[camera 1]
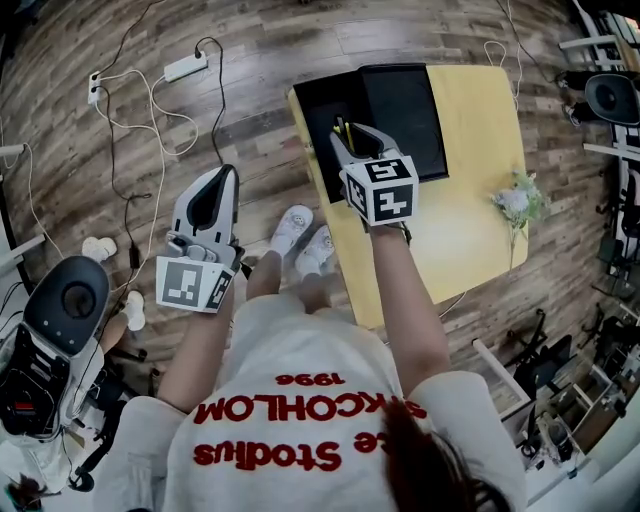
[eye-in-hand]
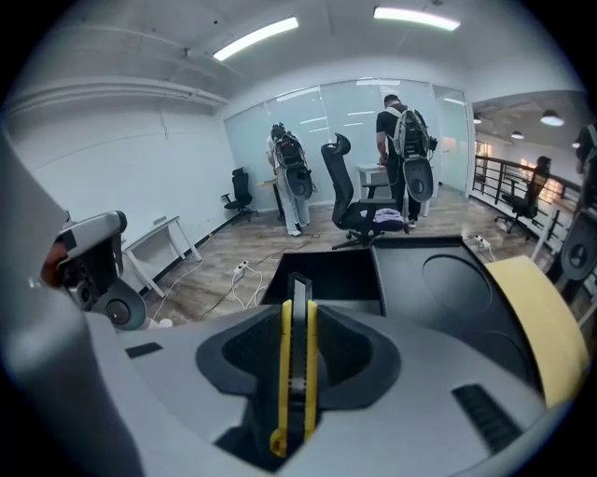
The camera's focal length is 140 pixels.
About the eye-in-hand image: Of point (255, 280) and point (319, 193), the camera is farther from point (319, 193).
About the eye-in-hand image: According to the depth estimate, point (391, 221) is 0.9 m from the camera.
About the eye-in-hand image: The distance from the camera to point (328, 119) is 2.1 m.
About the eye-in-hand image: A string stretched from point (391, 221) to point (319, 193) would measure 2.1 m.
